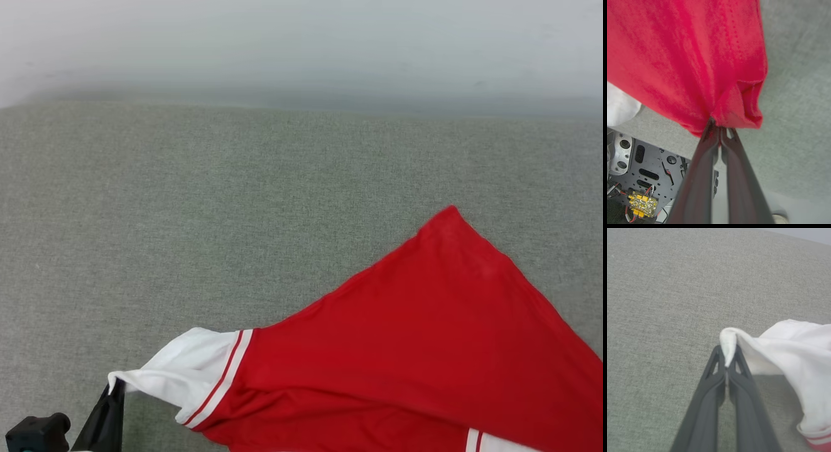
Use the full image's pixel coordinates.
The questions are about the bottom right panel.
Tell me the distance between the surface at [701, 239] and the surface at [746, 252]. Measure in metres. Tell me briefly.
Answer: It comes to 0.074 m.
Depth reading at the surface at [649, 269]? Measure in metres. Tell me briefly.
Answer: About 0.218 m.
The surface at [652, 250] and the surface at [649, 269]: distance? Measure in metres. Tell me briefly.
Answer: ~0.046 m
